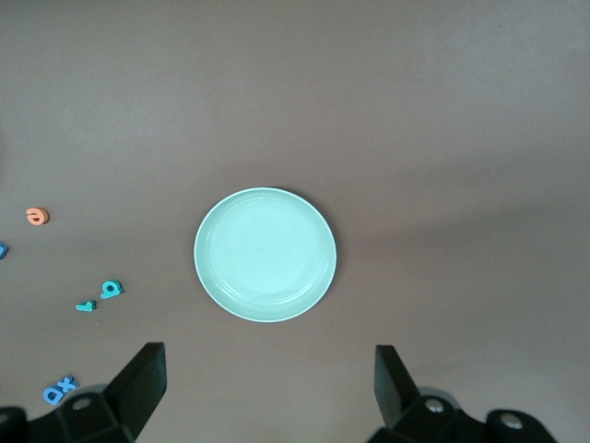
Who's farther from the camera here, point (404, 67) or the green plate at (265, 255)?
Given point (404, 67) and the green plate at (265, 255), the farther one from the lens is the green plate at (265, 255).
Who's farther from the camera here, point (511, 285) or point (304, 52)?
Given point (511, 285) and point (304, 52), the farther one from the lens is point (511, 285).
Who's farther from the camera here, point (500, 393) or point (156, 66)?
Given point (500, 393) and point (156, 66), the farther one from the lens is point (500, 393).
